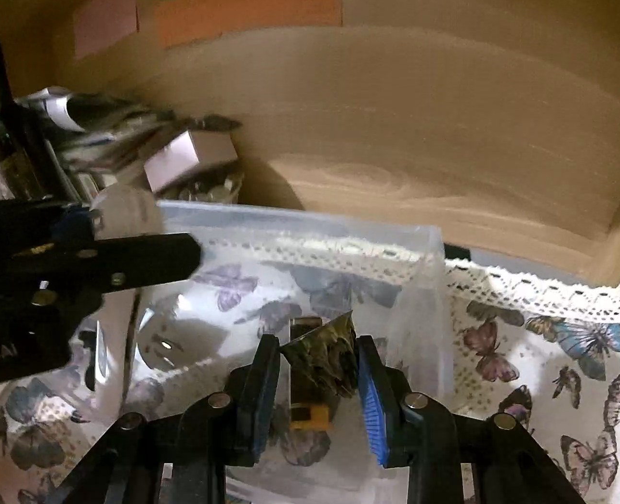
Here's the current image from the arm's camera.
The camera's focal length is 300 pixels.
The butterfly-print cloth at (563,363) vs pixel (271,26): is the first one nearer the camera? Yes.
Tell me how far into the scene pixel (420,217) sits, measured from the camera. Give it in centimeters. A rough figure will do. Approx. 29 centimeters.
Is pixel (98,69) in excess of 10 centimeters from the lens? Yes.
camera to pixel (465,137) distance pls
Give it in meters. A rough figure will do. Approx. 0.23 meters.
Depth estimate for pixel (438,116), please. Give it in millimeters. Approx. 226 millimeters.
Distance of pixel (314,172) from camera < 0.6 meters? Yes.
